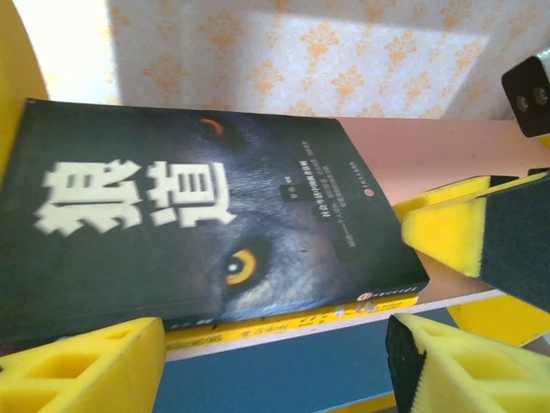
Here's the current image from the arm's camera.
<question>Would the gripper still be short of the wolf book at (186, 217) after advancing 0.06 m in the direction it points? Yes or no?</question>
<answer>yes</answer>
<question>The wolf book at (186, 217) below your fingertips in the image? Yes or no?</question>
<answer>No.</answer>
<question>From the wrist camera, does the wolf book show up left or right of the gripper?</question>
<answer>The lateral correction needed for the wolf book is to the left.</answer>
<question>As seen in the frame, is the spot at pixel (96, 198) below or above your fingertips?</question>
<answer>The spot at pixel (96, 198) appears above the fingertips in the frame.</answer>
